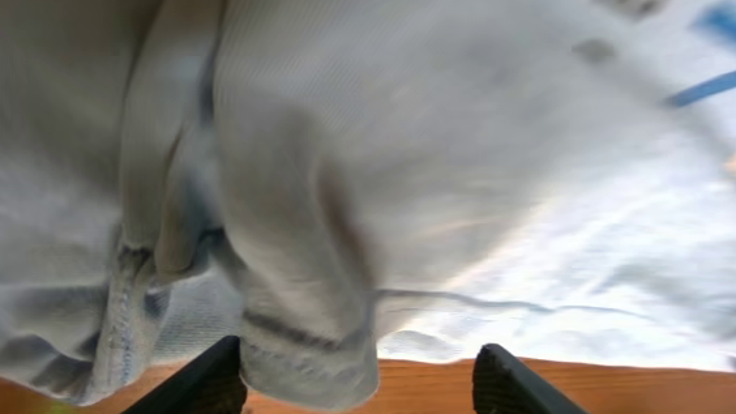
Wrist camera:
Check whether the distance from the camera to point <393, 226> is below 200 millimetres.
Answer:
Yes
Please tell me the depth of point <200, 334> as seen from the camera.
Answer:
106 millimetres
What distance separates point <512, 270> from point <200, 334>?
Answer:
84 millimetres
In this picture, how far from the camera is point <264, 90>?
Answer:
76 millimetres
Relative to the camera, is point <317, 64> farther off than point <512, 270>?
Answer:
No
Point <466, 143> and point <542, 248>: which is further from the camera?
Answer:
Point <542, 248>
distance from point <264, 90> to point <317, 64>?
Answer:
11 millimetres
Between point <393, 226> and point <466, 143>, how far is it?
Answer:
26 millimetres
